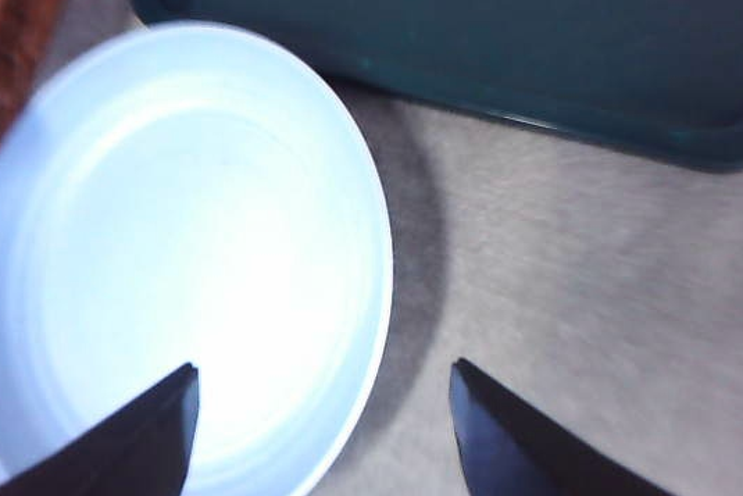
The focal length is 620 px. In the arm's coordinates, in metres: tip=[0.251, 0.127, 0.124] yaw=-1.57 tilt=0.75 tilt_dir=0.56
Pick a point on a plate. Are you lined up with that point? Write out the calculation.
Plate: at (174, 260)
Going straight down, the gripper lands at: (455, 384)
Offset right in the picture ≈ -0.114 m
Offset up in the picture ≈ 0.049 m
Picture right, in the arm's axes = (cos(yaw), sin(yaw)) = (cos(-1.57), sin(-1.57)) = (0.001, -1.000)
Picture up, in the arm's axes = (-sin(yaw), cos(yaw)) = (1.000, 0.001)
Move = offset right * picture right + offset up * picture up = -0.114 * (0.001, -1.000) + 0.049 * (1.000, 0.001) = (0.049, 0.114) m
Goal = tip + move = (0.251, 0.127) + (0.049, 0.114) = (0.300, 0.241) m
Length of the move = sqrt(0.049^2 + 0.114^2) = 0.124 m
Lined up (within 0.02 m)? 0.124 >= 0.02, so no
